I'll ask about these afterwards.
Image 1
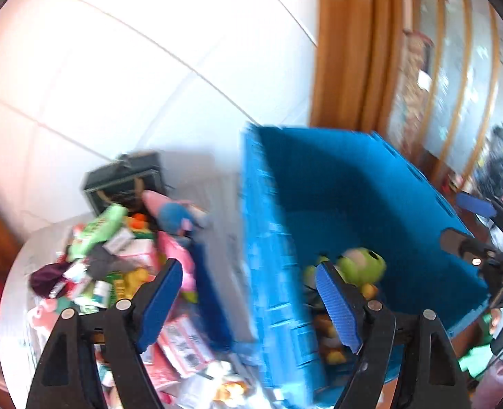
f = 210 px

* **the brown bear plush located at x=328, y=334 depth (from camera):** 319 millimeters.
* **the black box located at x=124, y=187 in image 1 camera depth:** 565 millimeters.
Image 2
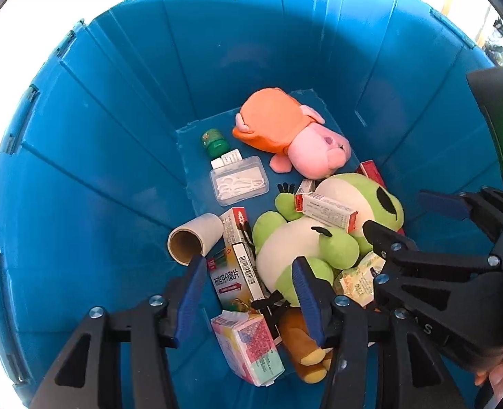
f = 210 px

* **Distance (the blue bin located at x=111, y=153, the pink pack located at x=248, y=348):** 240 millimeters.
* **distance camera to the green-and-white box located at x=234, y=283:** 265 millimeters.
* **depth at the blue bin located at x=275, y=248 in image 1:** 226 millimeters.
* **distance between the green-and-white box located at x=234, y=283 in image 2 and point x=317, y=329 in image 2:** 210 millimeters.
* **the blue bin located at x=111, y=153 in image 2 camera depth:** 158 millimeters.
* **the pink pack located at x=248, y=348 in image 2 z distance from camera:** 189 millimeters.
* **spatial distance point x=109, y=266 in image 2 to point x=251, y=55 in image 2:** 331 millimeters.
